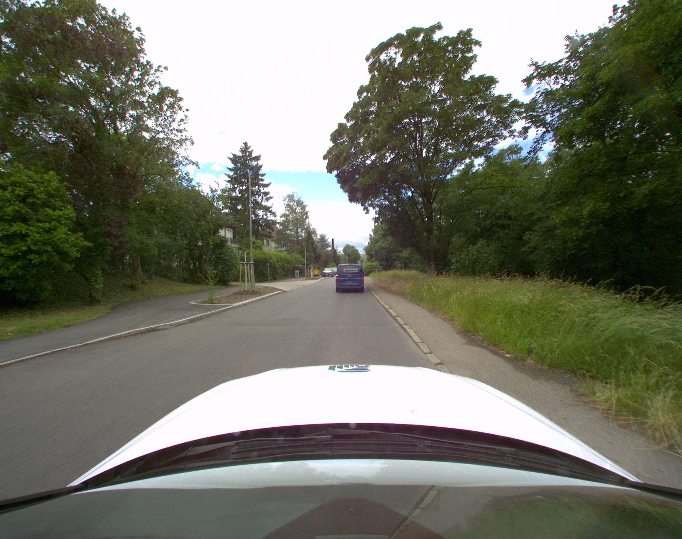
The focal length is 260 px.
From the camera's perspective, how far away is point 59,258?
315 inches

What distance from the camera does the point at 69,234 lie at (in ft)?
27.7

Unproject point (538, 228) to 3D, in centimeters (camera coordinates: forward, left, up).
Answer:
(1229, -928, 190)

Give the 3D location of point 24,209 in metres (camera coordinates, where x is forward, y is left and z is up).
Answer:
(7.20, 9.05, 1.61)

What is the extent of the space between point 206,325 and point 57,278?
9404mm

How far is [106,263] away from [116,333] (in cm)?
654

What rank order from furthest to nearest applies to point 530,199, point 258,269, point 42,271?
point 258,269
point 530,199
point 42,271

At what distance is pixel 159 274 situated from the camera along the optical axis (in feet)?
55.4

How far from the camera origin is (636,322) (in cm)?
337

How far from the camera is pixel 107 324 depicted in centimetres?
687

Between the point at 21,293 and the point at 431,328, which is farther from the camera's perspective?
the point at 21,293

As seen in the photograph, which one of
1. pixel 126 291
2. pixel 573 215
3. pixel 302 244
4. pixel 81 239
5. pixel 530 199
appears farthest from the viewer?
pixel 302 244

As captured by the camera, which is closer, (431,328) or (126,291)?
(431,328)

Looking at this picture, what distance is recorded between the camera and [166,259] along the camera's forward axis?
1711cm

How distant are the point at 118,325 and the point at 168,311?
1990mm

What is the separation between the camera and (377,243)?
1992 inches

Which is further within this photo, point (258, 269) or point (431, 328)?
point (258, 269)

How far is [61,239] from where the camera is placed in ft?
25.5

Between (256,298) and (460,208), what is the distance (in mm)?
15301

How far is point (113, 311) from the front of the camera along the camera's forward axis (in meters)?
8.85

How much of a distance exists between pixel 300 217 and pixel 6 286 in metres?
44.2

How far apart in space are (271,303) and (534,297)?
9.67m

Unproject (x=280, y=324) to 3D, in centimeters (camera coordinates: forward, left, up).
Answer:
(710, 182, -155)
